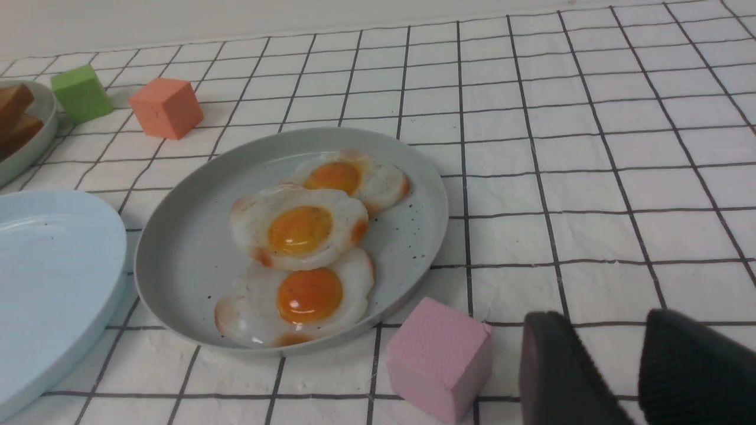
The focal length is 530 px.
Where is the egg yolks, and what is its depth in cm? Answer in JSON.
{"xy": [300, 228], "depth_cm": 31.8}
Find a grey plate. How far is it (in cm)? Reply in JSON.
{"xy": [189, 253], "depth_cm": 33.8}
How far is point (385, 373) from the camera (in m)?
0.26
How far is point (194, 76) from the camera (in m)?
0.53
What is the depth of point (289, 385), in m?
0.27
